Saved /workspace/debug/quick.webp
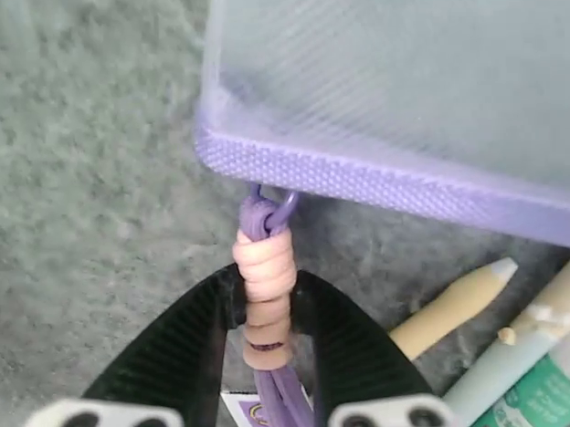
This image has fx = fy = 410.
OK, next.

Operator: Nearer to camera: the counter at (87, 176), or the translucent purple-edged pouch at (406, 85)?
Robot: the translucent purple-edged pouch
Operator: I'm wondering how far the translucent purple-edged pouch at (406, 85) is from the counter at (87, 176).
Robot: 100 mm
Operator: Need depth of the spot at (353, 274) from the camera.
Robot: 134 mm
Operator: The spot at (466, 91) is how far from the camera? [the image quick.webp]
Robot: 104 mm
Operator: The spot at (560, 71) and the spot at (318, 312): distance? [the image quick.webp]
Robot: 85 mm
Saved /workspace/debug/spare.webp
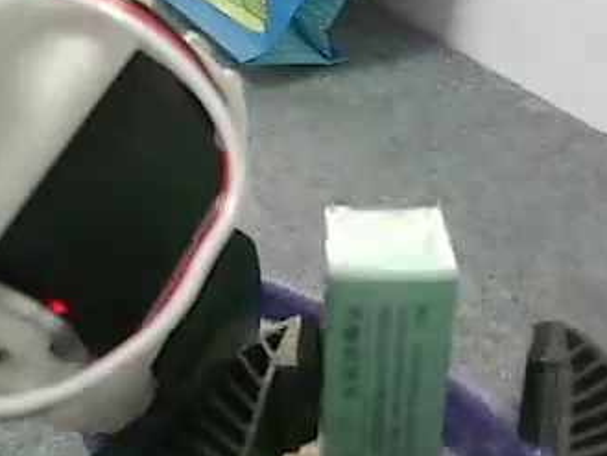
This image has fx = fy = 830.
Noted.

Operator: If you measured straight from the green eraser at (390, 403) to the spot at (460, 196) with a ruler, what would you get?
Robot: 351 mm
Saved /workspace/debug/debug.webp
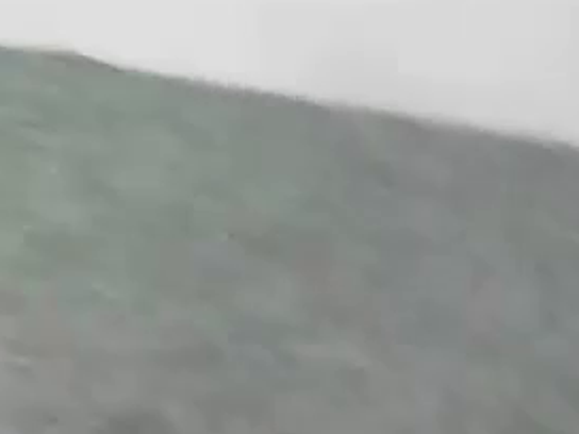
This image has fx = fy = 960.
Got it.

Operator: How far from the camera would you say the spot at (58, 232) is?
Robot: 449 mm
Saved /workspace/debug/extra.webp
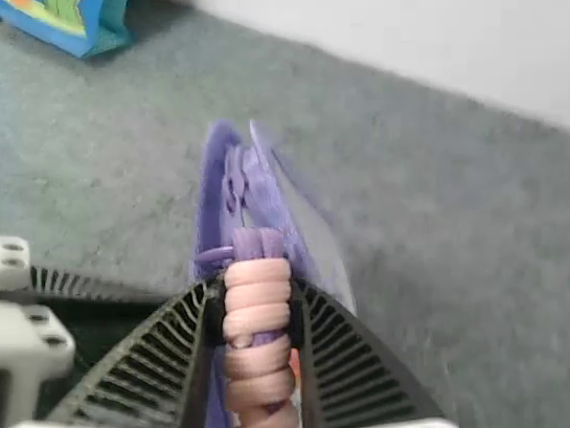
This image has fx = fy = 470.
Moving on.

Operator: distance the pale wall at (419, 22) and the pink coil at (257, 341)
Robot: 438 mm
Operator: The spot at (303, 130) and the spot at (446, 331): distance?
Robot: 250 mm
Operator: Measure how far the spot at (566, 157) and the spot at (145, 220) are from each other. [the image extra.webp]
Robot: 393 mm
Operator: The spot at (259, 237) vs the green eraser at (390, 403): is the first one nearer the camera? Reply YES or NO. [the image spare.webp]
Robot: NO
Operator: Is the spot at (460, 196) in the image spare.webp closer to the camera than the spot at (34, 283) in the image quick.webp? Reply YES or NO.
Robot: NO
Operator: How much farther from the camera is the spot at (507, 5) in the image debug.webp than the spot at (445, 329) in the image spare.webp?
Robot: 346 mm
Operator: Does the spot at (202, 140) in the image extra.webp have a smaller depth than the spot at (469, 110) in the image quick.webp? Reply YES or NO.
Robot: NO
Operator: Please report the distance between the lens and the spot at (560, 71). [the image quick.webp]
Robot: 98 mm
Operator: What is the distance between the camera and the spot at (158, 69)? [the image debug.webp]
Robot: 550 mm
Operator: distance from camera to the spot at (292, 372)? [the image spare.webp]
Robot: 117 mm
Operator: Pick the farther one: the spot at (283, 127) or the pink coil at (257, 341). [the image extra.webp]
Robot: the spot at (283, 127)
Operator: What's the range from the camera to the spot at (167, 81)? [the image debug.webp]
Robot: 533 mm
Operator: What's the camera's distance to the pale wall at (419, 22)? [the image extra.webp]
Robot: 469 mm
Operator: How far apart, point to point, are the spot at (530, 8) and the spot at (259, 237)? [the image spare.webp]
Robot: 267 mm
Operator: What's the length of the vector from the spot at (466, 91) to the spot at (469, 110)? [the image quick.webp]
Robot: 5 mm
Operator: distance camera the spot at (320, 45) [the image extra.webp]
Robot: 555 mm
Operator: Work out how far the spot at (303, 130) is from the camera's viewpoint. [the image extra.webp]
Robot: 493 mm
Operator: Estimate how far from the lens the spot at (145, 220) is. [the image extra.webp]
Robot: 430 mm
